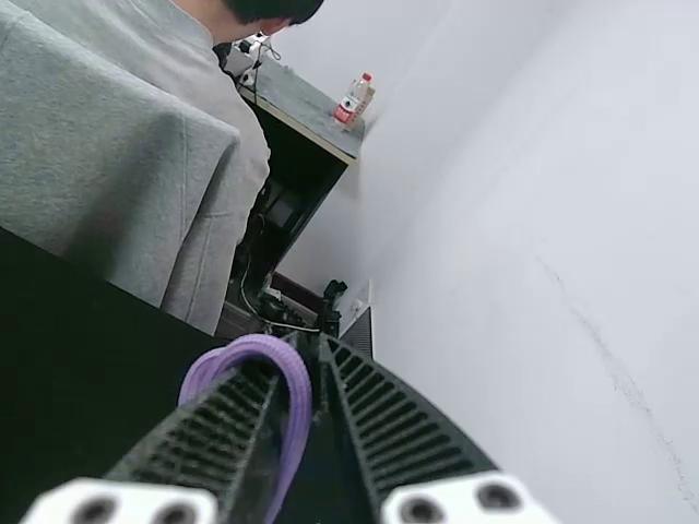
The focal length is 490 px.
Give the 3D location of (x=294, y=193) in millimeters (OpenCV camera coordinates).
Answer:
(-181, -239, 1851)

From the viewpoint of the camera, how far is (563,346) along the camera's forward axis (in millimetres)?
747

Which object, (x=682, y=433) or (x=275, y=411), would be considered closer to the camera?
(x=275, y=411)

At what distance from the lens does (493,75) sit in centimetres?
156.9

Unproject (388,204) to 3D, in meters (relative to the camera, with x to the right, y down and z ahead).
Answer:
(0.165, -0.191, 1.784)

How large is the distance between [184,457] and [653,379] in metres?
0.65

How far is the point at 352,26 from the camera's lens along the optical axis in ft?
5.95

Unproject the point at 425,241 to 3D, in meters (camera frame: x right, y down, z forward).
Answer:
(0.240, -0.045, 1.429)

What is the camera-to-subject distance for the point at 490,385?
2.747ft

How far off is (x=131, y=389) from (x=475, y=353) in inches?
24.88

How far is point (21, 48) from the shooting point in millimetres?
578

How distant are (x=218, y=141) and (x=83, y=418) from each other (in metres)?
0.38

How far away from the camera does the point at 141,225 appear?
70.9 cm

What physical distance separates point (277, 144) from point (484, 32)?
0.78m

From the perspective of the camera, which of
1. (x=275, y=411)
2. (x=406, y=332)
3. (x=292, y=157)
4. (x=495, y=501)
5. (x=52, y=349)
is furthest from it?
(x=292, y=157)

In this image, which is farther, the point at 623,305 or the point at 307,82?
the point at 307,82

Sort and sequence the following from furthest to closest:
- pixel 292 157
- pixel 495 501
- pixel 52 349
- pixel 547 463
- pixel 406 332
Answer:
1. pixel 292 157
2. pixel 406 332
3. pixel 547 463
4. pixel 52 349
5. pixel 495 501

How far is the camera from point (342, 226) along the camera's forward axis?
75.05 inches

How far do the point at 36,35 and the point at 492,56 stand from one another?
1.36m

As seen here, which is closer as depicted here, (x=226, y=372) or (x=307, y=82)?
(x=226, y=372)

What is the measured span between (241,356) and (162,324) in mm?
500

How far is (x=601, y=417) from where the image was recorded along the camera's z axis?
0.62m

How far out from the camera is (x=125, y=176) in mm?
674
